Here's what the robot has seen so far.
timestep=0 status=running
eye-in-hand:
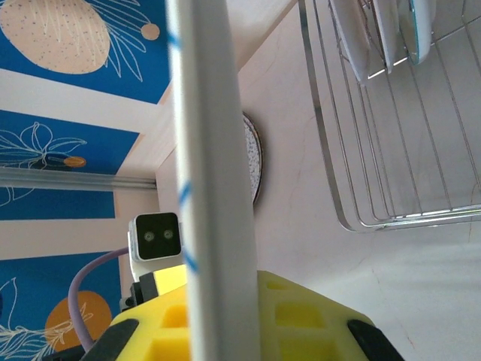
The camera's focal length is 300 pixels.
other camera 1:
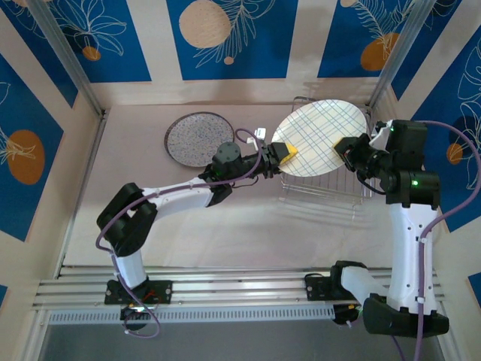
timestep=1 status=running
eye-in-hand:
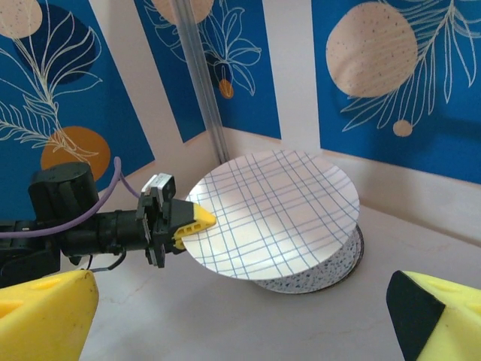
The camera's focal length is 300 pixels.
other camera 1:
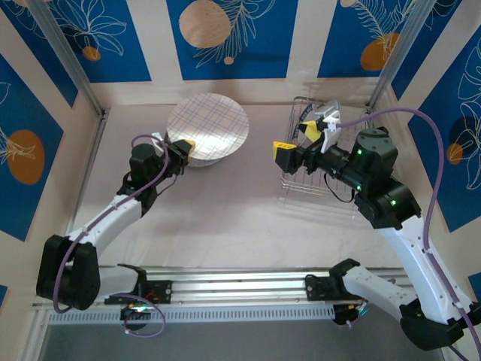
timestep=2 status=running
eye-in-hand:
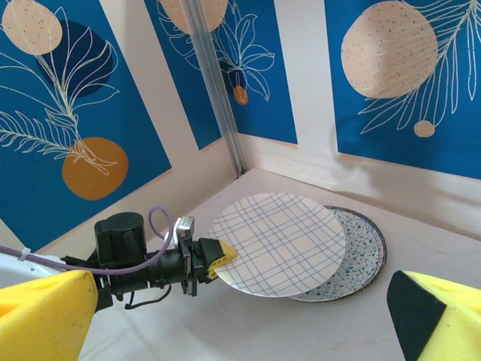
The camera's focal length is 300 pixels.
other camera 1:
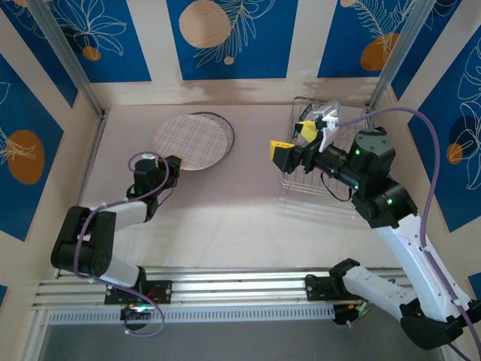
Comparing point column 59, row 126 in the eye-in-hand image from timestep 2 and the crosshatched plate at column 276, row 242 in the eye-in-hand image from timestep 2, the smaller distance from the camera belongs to the crosshatched plate at column 276, row 242 in the eye-in-hand image from timestep 2.
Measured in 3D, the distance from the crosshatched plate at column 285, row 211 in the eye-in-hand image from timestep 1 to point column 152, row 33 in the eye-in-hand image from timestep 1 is 647 millimeters.
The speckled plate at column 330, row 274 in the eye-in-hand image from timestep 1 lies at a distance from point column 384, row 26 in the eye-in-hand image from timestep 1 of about 454 millimeters.
